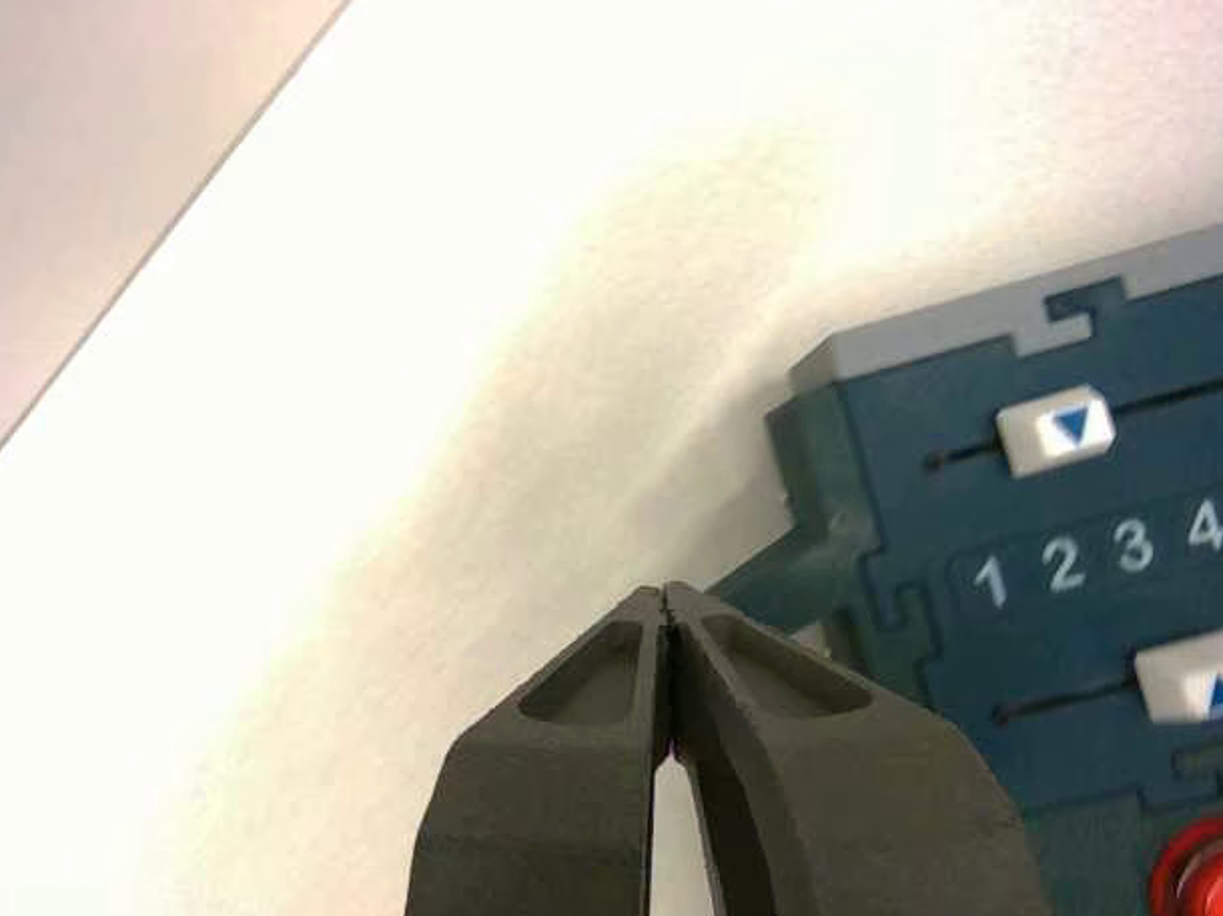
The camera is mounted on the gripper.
Hey, how wide's the white sliders in millimetres? Answer in JSON.
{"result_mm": 15}

how far is the teal handle at pixel (788, 566) from the white sliders at pixel (1059, 431) in real life
Answer in millimetres. Answer in JSON.
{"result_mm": 66}

Before I go further, how long is the white sliders in millimetres? Answer in JSON.
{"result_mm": 24}

